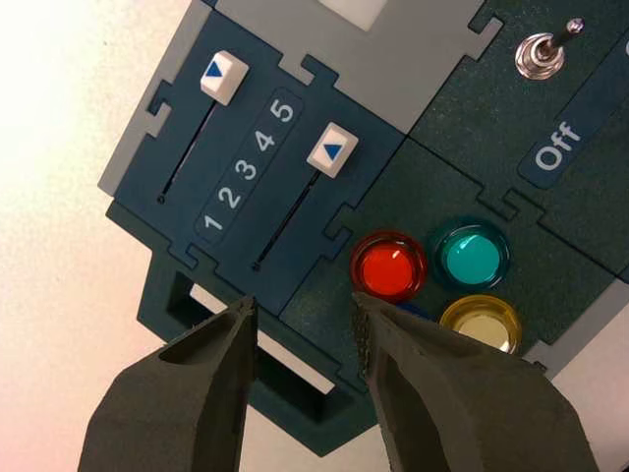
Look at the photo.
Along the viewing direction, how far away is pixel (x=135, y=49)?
About 10.8 in from the camera.
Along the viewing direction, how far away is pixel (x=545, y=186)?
About 6.9 in from the camera.
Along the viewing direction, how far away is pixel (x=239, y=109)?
About 7.3 in from the camera.
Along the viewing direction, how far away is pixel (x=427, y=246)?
About 7.3 in from the camera.
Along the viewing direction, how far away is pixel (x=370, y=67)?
About 7.0 in from the camera.
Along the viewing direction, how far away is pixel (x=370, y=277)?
About 7.2 in from the camera.
